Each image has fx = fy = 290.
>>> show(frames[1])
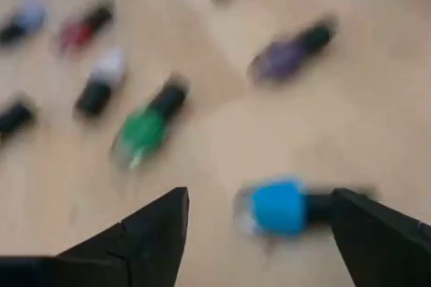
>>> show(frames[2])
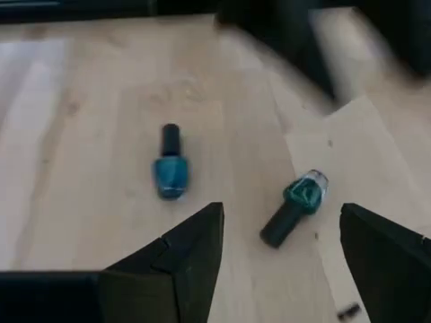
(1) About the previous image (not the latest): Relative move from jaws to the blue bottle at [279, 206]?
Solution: 12 mm to the right, 16 mm down and 19 mm forward from the fingertips.
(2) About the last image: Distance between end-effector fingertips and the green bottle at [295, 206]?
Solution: I'd put it at 88 mm.
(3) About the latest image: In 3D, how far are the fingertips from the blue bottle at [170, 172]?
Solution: 118 mm, roughly.
